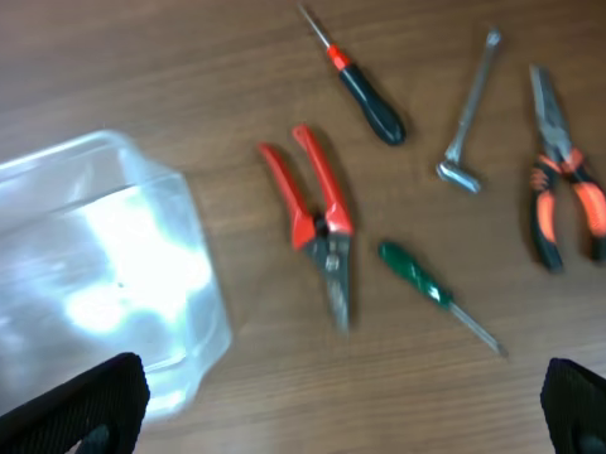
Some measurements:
> Hooking the green screwdriver at <402, 262> and towing it leftward across the picture would take it which way, toward the centre or away from the centre?
(a) toward the centre
(b) away from the centre
(a) toward the centre
> Measuring distance in pixels from the image's bottom edge, which of the green screwdriver at <402, 262> or the red-handled screwdriver at <381, 117> is farther?
(a) the red-handled screwdriver
(b) the green screwdriver
(a) the red-handled screwdriver
